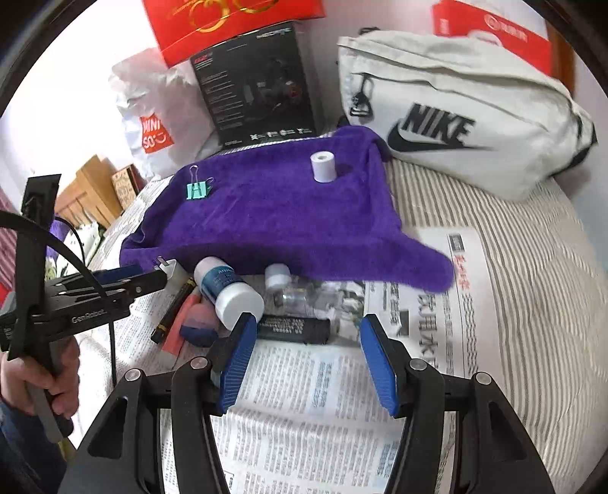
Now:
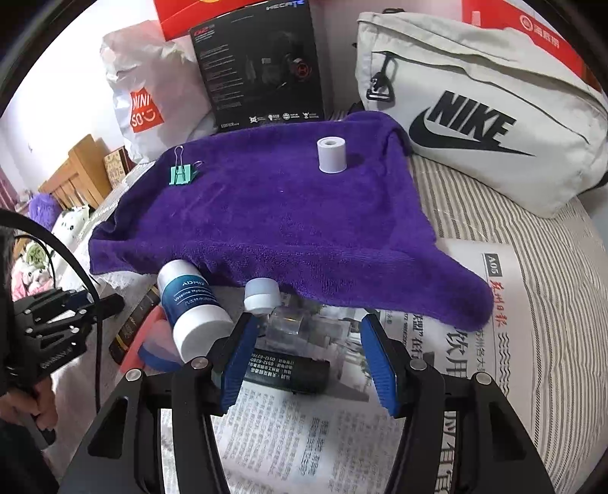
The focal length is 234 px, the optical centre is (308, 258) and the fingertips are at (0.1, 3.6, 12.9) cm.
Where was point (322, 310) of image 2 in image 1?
[323, 284]
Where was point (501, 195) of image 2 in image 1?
[472, 186]
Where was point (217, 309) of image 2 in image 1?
[246, 286]
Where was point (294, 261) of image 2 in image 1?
[299, 252]
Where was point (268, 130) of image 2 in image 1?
[271, 149]
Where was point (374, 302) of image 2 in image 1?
[361, 277]
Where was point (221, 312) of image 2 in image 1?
[249, 287]
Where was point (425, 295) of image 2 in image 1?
[399, 270]
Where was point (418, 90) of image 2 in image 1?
[391, 105]
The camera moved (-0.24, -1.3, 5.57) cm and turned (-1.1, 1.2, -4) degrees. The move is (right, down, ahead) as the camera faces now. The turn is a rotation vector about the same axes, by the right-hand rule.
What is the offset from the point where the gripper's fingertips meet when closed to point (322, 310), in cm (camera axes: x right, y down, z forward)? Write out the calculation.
Match in image 1: (323, 284)
Lens distortion: small
Corrected for the turn = (323, 284) rotated by (1.1, -1.2, 4) degrees = (316, 280)
Parallax in y = 280 − 310 = -30 px
Pixels from centre = 280 − 258 = 22 px
Depth = (focal length × move down − pixels from centre × move ahead) ÷ parallax = (234 × (-1.3) − 22 × 5.57) ÷ (-30) = (-304.2 − 122.54) ÷ (-30) = -426.74 ÷ (-30) = 14.2 cm
Right of the camera = (x − centre x) × depth ÷ focal length = (322 − 308) × 14.2 ÷ 234 = 0.8 cm
Down from the camera = (y − centre y) × depth ÷ focal length = (310 − 258) × 14.2 ÷ 234 = 3.2 cm
From the fingertips = (right, down, depth) − fingertips = (0.8, 3.2, 14.2) − (0.1, 3.6, 12.9) = (0.7, -0.4, 1.3) cm
Between the fingers? maybe
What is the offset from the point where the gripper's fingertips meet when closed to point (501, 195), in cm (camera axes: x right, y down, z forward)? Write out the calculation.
Match in image 1: (472, 186)
Lens distortion: too large to triangulate
Estimated depth ≈ 19.5 cm
Right of the camera ≈ 22.2 cm
Down from the camera ≈ -7.3 cm
From the fingertips = (right, down, depth) − fingertips = (22.2, -7.3, 19.5) − (0.1, 3.6, 12.9) = (22.1, -10.9, 6.6) cm
Between the fingers? no
